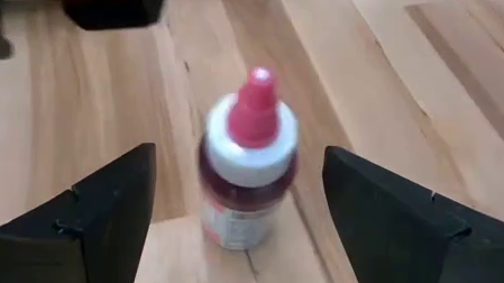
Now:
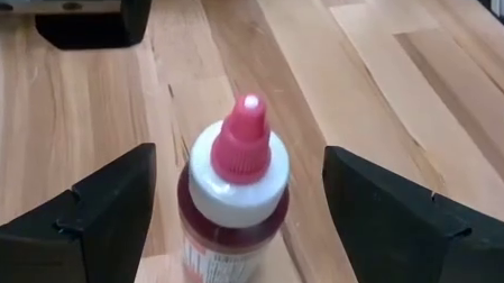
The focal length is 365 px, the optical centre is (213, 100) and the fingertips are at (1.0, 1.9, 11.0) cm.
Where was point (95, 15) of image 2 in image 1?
out of view
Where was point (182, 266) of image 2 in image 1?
[201, 226]
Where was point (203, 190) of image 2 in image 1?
[220, 154]
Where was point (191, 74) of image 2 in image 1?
[206, 51]
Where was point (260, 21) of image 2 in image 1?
out of view
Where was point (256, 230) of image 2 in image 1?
[269, 190]
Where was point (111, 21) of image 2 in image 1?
[132, 4]
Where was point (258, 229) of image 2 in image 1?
[271, 189]
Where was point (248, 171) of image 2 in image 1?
[260, 136]
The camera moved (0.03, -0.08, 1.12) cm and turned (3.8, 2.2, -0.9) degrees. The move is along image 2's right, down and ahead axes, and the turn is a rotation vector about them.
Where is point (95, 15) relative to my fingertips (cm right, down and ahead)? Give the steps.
In image 1: out of view, so can't triangulate
Depth ≈ 13.8 cm
Right of the camera = (x - centre x) · depth / focal length = (95 - 213) · 13.8 / 365 = -4.5 cm
Down from the camera = (y - centre y) · depth / focal length = (15 - 100) · 13.8 / 365 = -3.2 cm
From the fingertips = (right, down, depth) - fingertips = (-4.5, -3.2, 13.8) - (1.0, 1.9, 11.0) = (-5.5, -5.1, 2.8) cm
Would the fingertips close on that exact spot? no
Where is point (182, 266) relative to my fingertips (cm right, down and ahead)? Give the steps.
In image 1: (201, 226)
Lens distortion: small, but the parallax is too slight for a reliable depth
Depth ≈ 17.0 cm
Right of the camera = (x - centre x) · depth / focal length = (182 - 213) · 17.0 / 365 = -1.4 cm
Down from the camera = (y - centre y) · depth / focal length = (266 - 100) · 17.0 / 365 = 7.7 cm
From the fingertips = (right, down, depth) - fingertips = (-1.4, 7.7, 17.0) - (1.0, 1.9, 11.0) = (-2.4, 5.8, 6.0) cm
Would the fingertips close on that exact spot? no
